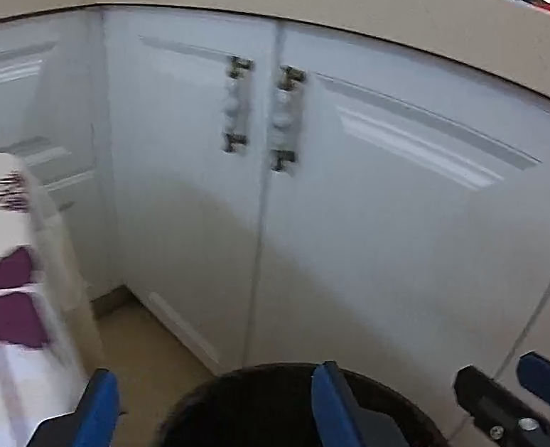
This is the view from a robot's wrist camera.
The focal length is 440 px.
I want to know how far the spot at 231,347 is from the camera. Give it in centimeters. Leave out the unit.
73.2
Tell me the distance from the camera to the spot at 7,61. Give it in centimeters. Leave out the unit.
57.0
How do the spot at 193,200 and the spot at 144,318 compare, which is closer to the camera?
spot at 193,200
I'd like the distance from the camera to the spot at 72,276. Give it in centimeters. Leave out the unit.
49.7
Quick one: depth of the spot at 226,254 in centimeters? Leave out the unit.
64.8
